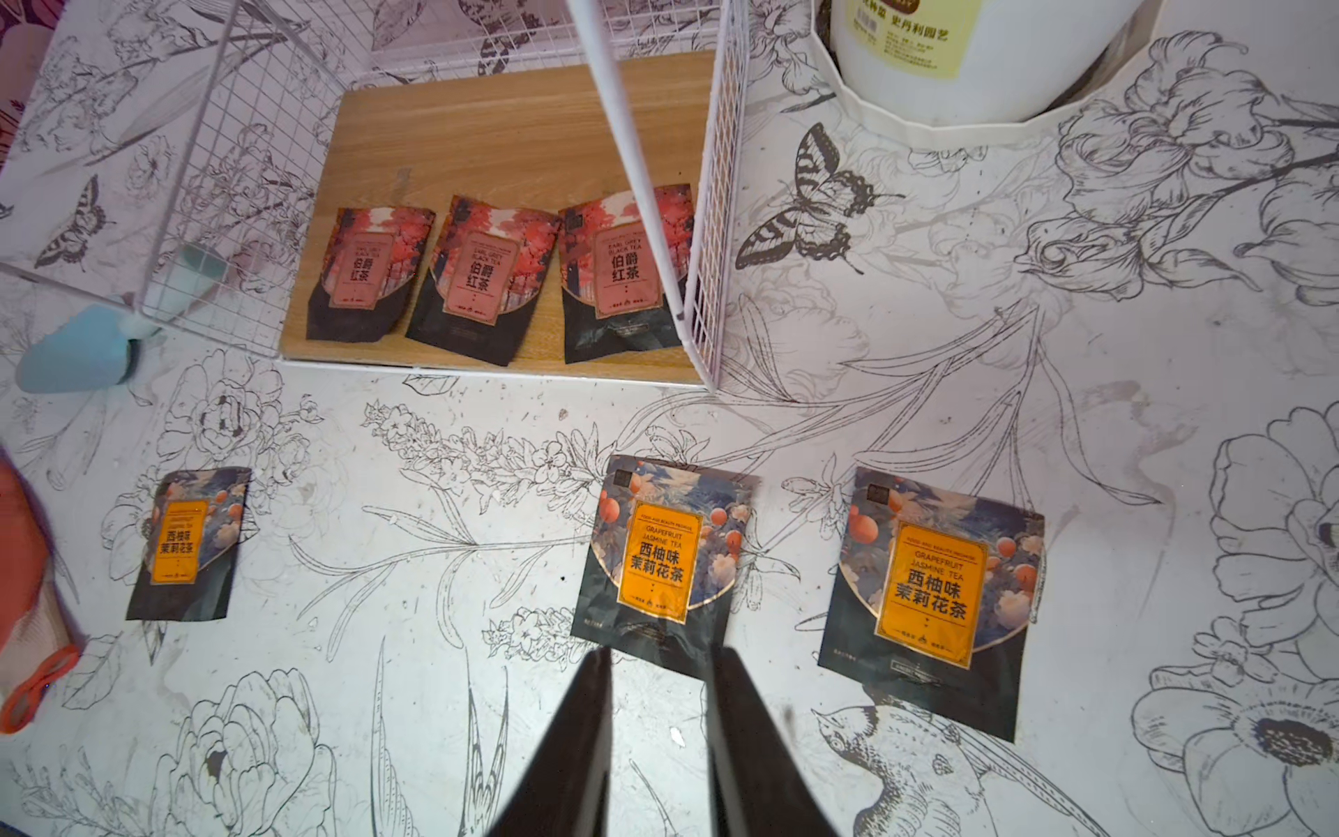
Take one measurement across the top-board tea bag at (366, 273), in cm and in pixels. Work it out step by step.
Physical size: about 8.8 cm
Opposite edges: (345, 341), (388, 207)
Apparent size = sqrt((388 - 345)^2 + (341 - 207)^2) = 141 px
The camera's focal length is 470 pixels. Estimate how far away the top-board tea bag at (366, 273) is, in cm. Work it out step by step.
Depth = focal length * physical size / apparent size = 470 * 8.8 / 141 = 29.3 cm
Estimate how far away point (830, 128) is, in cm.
26.9
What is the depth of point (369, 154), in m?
0.33
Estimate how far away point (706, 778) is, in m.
0.22
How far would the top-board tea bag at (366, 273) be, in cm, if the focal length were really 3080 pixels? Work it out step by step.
Depth = focal length * physical size / apparent size = 3080 * 8.8 / 141 = 192.2 cm
